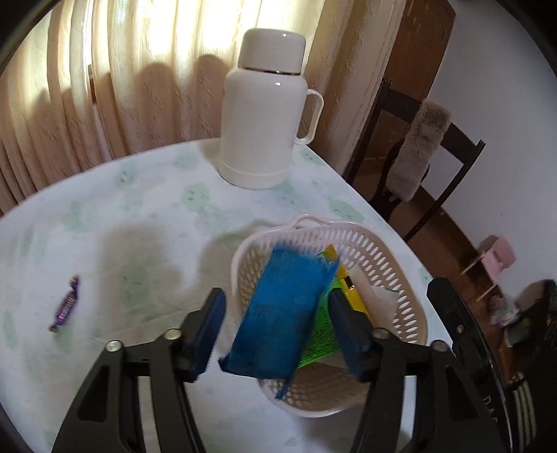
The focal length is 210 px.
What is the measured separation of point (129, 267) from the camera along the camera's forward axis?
216 millimetres

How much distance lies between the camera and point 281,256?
4.76 inches

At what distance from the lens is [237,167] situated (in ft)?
1.041

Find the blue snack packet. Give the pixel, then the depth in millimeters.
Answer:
(284,310), 104 millimeters

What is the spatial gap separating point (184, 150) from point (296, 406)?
0.420m

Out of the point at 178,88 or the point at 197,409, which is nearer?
the point at 197,409

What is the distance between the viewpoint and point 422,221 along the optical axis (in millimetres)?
668

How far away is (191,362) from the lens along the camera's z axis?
0.208 feet

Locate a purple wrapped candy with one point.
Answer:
(65, 305)

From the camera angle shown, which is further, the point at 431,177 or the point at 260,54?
the point at 431,177

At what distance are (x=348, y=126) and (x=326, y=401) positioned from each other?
1181 millimetres

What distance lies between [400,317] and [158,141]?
3.119ft

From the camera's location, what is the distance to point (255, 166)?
1.027ft

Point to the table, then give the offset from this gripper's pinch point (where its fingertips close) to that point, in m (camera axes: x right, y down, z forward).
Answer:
(146, 209), offset (-0.193, -0.075, 0.143)

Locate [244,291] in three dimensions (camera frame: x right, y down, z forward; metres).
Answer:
(-0.027, 0.044, 0.168)

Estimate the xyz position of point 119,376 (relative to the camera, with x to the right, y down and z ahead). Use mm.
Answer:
(-53, 46, 45)

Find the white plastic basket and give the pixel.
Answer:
(393, 275)

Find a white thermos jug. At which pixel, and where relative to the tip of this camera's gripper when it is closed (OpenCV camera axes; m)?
(266,112), offset (-0.014, -0.200, 0.120)

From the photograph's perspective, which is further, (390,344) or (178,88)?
(178,88)

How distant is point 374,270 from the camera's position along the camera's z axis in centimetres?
22.4

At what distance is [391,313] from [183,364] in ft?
0.544

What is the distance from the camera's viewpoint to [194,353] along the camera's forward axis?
67 millimetres
